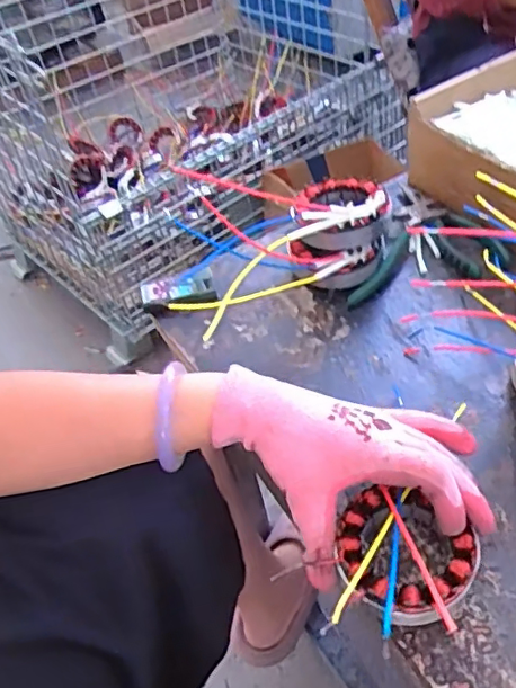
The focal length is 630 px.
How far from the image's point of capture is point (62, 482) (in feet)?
1.34

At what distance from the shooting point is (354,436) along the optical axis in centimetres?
37.3

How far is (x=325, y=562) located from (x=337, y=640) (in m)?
0.43

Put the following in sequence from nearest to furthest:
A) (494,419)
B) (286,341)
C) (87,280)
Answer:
(494,419)
(286,341)
(87,280)

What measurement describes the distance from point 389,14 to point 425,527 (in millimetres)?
1122

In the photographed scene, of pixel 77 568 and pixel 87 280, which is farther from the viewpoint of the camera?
pixel 87 280

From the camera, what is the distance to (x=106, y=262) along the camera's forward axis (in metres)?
1.15

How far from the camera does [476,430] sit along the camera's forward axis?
45.7 centimetres

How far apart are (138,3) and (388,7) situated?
74.7cm

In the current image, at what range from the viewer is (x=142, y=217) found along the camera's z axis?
1.15 meters

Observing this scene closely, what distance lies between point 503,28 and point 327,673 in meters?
0.97

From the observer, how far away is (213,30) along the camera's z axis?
1.79m

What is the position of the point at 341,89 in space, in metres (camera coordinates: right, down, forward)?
(0.181, -0.525, 1.345)

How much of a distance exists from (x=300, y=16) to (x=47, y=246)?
0.77 m

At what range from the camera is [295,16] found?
4.914 ft

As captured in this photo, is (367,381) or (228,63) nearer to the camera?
(367,381)

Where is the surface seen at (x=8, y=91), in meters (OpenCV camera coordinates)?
(-0.481, -0.490, 1.348)

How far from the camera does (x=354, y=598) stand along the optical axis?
0.35 meters

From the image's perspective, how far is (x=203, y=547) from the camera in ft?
1.62

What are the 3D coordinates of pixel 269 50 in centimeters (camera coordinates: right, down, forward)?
(3.7, -69.6, 156.9)

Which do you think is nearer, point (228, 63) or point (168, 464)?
point (168, 464)

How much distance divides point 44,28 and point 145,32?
26.7cm

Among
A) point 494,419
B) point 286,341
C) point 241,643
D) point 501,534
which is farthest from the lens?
point 241,643
